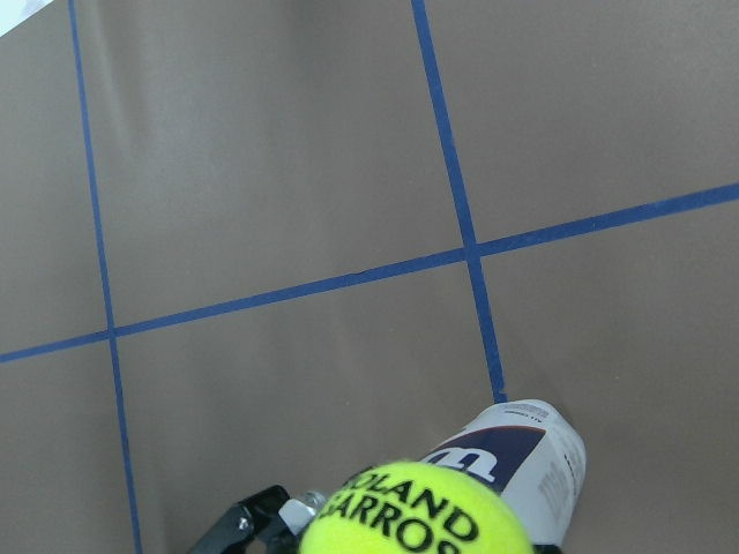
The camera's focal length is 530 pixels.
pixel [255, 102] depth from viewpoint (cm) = 48.6
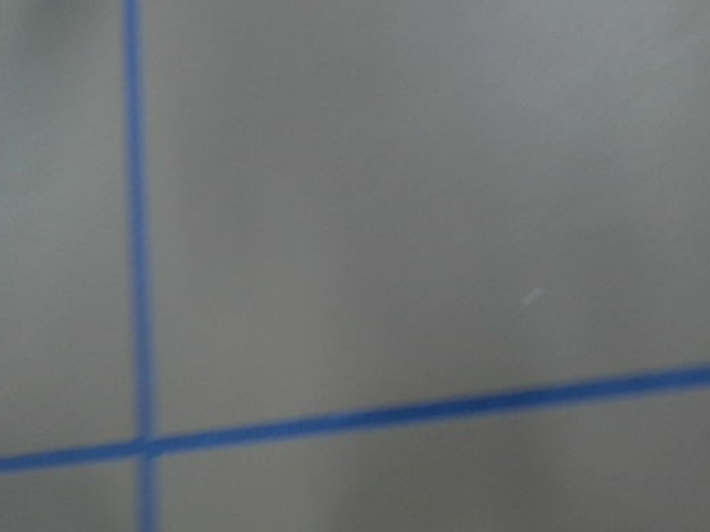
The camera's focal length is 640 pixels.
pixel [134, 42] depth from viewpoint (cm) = 44.0
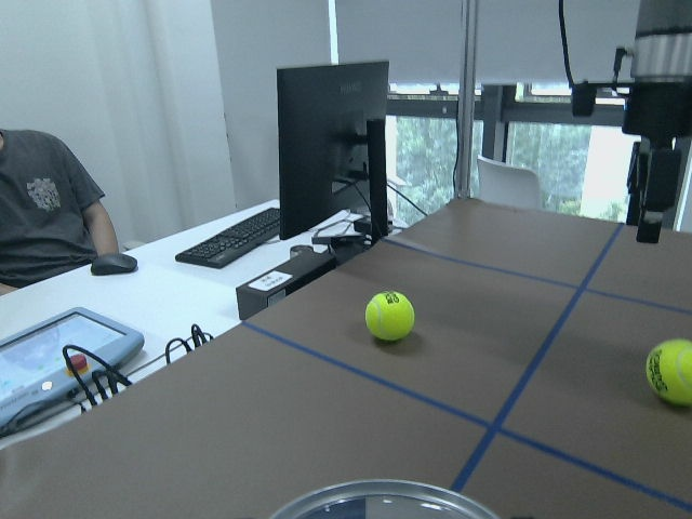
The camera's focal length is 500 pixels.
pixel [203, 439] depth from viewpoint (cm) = 53.4
